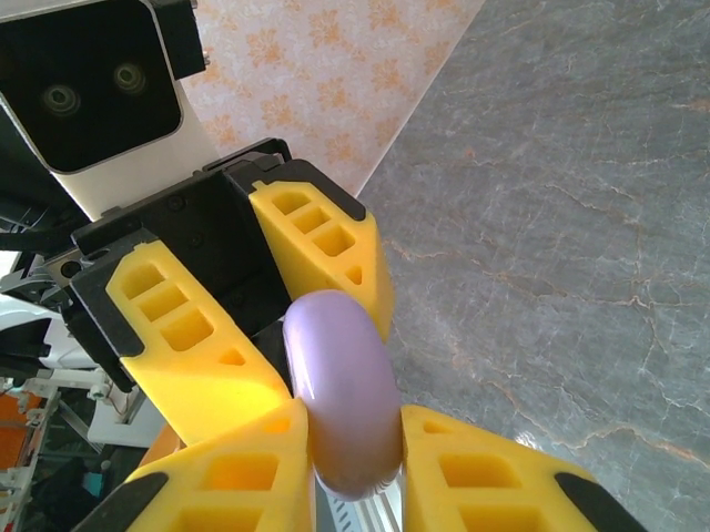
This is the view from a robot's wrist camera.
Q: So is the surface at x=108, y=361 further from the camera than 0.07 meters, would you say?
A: Yes.
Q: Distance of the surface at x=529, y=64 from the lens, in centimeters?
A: 50.3
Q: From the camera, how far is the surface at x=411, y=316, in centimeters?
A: 52.0
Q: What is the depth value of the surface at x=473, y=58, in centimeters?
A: 59.3
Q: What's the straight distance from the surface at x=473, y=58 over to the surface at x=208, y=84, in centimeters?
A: 38.0
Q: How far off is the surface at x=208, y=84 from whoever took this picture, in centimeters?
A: 62.9
